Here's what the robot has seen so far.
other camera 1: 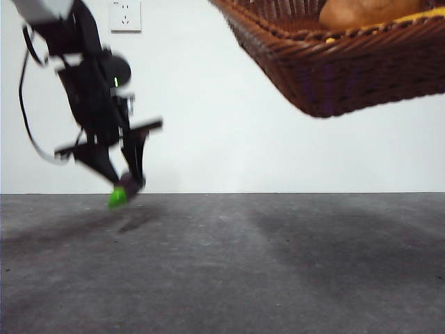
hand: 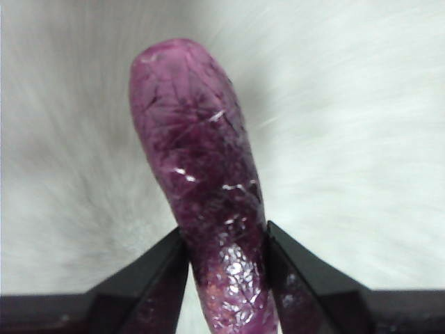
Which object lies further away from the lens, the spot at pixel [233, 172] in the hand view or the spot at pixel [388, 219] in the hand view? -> The spot at pixel [388, 219] in the hand view, I'd say.
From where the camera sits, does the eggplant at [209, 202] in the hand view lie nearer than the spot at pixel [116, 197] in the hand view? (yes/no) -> Yes
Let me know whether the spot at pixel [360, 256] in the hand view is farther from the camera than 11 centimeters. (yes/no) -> Yes
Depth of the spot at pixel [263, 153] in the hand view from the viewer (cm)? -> 20.0 centimeters or so.
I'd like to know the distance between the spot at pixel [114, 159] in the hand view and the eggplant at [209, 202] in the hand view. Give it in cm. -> Just about 9.8 centimeters.
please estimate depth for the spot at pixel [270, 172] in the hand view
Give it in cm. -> Around 20.2 centimeters.
